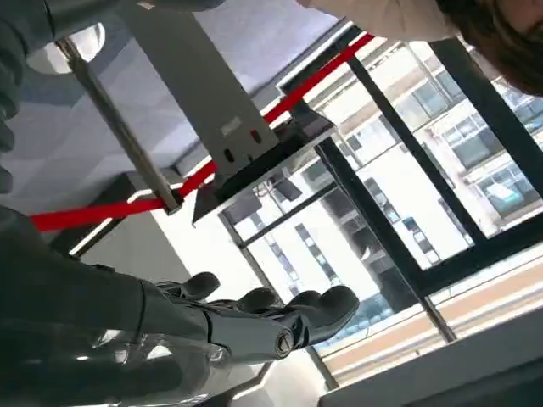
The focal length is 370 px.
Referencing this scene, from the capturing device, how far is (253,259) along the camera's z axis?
3897mm

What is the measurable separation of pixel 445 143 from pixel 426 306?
4.712ft

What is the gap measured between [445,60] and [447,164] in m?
0.839

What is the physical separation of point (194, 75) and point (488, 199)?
2.802m

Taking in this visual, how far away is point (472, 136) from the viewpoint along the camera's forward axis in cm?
307.4

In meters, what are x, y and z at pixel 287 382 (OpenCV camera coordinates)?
(0.135, 1.566, 3.178)

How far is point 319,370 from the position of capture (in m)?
3.804

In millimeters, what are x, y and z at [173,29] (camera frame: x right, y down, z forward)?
(-309, -549, 1143)

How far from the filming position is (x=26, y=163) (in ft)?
6.755

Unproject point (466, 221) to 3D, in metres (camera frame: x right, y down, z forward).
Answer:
(1.611, 0.152, 3.088)

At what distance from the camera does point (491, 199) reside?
9.963ft

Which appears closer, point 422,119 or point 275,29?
point 275,29

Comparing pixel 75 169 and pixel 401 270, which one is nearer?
pixel 75 169

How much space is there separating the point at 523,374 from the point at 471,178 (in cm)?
148.1

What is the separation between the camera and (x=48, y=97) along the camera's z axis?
1.720 metres

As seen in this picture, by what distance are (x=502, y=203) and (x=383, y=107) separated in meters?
1.250

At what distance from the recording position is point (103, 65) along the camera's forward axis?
1764 millimetres

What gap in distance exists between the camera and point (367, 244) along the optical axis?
3.614m

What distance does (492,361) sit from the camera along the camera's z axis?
251.8 cm

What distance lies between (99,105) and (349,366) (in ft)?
11.599
